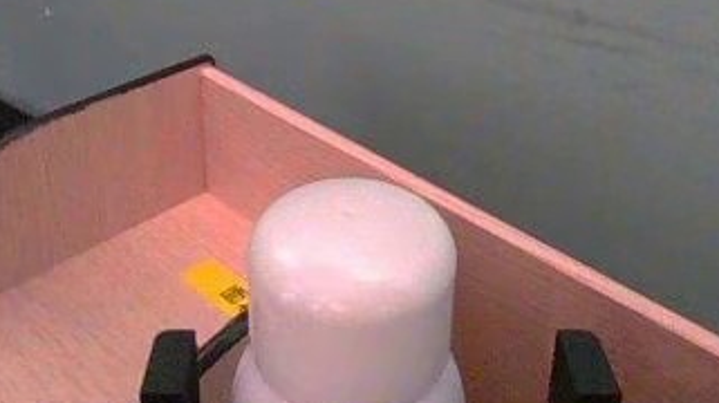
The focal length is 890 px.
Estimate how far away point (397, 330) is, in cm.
13.8
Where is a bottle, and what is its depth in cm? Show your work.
Pixel: (348, 397)
Edges: (238, 370), (450, 360)
Size in pixels = √((450 − 238)² + (370 − 360)²) = 212 px
Physical size ≈ 3.7 cm
Depth = focal length × physical size / size in pixels = 890 × 3.7 / 212 = 15.5 cm
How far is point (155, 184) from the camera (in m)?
0.322
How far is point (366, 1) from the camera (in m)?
0.355
